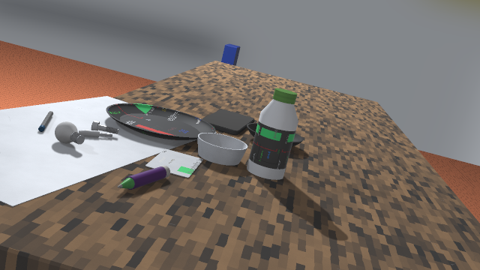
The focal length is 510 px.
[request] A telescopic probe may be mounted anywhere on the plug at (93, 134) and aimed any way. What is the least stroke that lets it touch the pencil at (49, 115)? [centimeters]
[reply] Roughly 4.0 cm
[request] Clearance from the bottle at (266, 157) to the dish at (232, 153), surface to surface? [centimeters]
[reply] Roughly 0.7 cm
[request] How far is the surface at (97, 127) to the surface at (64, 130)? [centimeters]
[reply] Roughly 8.3 cm
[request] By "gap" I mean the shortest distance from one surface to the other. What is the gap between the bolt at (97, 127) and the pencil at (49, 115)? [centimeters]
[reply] Roughly 5.4 cm
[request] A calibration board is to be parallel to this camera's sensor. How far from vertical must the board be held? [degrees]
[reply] Roughly 14°
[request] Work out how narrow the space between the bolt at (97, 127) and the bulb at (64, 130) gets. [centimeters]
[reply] Roughly 5.3 cm
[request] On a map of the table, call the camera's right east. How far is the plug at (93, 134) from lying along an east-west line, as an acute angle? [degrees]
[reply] Roughly 29°
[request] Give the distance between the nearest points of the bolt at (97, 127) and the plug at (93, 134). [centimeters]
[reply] Roughly 0.6 cm
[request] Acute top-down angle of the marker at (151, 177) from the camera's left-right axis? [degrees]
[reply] Roughly 64°
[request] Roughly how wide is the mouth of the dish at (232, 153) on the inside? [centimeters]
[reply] Roughly 6.7 cm
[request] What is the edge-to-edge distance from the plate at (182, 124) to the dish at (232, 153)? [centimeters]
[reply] Roughly 0.9 cm
